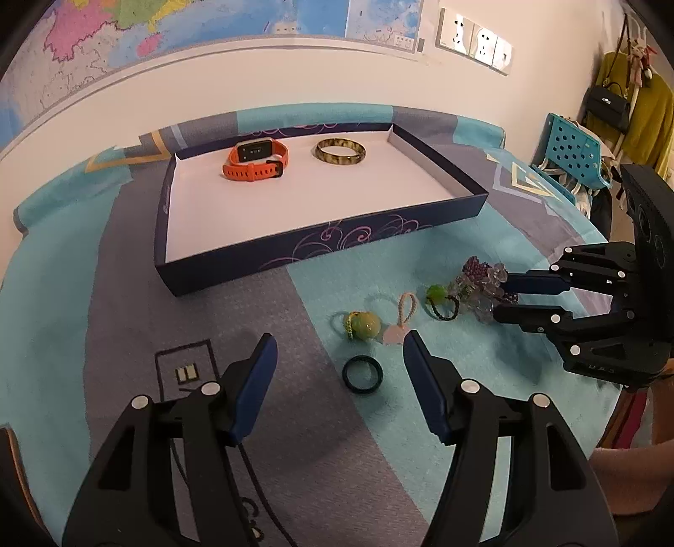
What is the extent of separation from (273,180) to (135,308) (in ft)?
0.571

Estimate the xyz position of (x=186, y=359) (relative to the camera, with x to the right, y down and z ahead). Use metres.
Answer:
(-0.088, 0.051, 0.125)

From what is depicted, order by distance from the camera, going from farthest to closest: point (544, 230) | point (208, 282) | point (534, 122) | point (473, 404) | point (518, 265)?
point (534, 122), point (544, 230), point (518, 265), point (208, 282), point (473, 404)

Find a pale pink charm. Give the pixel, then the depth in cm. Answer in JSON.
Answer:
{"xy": [400, 324], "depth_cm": 15.6}

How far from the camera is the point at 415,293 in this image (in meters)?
0.174

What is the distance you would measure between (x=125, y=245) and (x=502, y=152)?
0.651 metres

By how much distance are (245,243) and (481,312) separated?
0.542 feet

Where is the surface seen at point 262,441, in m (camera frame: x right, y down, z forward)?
(-0.038, 0.085, 0.104)

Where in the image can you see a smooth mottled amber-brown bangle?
[340, 152]

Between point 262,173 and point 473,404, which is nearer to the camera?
point 473,404

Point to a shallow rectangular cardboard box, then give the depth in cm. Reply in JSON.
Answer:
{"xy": [329, 244], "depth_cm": 18.2}

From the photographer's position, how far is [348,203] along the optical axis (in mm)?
231

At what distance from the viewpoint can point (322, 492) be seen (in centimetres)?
8.9

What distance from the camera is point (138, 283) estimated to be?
15.1 cm

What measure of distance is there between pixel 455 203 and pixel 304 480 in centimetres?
23.3

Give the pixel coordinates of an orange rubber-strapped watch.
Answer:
[255,162]

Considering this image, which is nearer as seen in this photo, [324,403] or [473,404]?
[473,404]

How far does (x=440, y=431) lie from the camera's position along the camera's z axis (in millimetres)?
63

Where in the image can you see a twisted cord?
(363, 326)

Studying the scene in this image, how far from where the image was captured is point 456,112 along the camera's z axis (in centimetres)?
43.4

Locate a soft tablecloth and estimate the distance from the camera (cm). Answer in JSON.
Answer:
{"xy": [464, 358], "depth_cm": 14.4}

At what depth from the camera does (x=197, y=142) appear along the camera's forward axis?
281 mm

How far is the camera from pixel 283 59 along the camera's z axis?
26.4 centimetres
